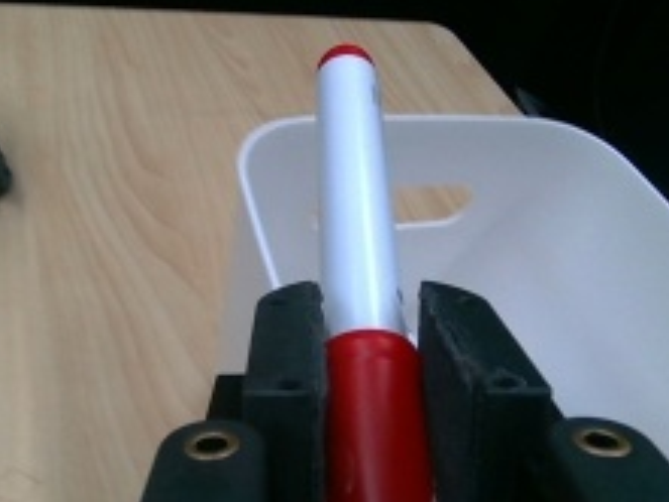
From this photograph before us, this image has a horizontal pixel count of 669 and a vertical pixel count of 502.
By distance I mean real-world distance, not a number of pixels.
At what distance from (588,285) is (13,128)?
36.7cm

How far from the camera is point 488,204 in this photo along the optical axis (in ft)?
1.08

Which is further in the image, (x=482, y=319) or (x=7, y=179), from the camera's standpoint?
(x=7, y=179)

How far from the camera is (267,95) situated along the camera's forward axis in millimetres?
536

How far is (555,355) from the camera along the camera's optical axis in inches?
13.23

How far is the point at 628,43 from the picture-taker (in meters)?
1.53

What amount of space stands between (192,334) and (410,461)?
281 millimetres

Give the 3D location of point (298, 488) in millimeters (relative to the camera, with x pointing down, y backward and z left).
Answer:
(27, -74, 4)

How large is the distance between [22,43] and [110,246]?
0.22 meters

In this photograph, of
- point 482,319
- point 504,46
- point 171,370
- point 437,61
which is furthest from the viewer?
point 504,46

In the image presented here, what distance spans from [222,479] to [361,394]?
36mm

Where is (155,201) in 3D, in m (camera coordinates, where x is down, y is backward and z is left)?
(-0.032, -0.420, 0.115)

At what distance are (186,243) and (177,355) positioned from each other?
83mm

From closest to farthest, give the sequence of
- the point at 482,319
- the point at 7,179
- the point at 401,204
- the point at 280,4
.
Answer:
the point at 482,319
the point at 7,179
the point at 401,204
the point at 280,4

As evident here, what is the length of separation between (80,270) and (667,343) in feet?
0.98

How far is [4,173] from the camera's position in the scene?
37.5 centimetres

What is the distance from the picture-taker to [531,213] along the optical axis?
33.1 centimetres

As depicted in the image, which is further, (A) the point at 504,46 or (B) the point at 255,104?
(A) the point at 504,46

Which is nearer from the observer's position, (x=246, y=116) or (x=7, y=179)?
(x=7, y=179)

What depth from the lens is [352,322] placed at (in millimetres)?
112

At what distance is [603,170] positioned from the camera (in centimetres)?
30.4

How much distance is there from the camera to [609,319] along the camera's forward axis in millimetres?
306

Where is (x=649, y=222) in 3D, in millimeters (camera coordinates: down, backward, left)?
(-12, -286, -134)
